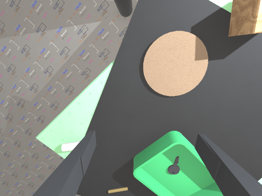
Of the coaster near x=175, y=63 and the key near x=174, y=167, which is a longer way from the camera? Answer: The key.
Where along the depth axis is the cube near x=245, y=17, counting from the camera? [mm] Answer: 140 mm.
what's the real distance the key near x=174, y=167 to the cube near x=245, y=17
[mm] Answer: 243 mm.
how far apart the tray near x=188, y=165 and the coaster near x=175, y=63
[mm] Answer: 190 mm.
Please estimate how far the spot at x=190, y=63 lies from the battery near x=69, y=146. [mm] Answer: 232 mm.
